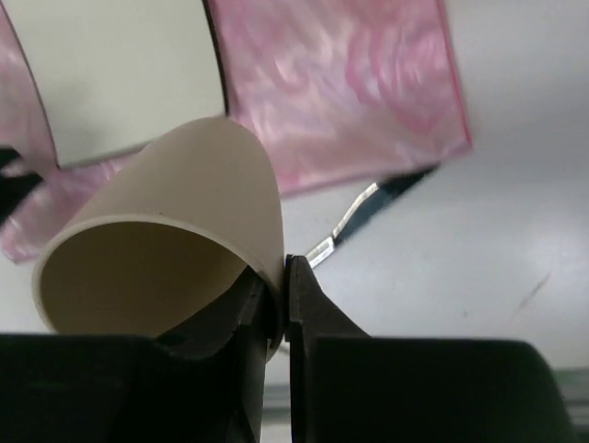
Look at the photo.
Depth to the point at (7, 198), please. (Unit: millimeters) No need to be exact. 403
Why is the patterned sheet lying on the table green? It isn't green; it's pink.
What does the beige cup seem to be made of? Probably smooth plastic.
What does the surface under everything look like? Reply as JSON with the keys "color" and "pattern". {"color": "white", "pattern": "plain"}
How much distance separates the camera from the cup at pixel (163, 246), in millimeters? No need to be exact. 178
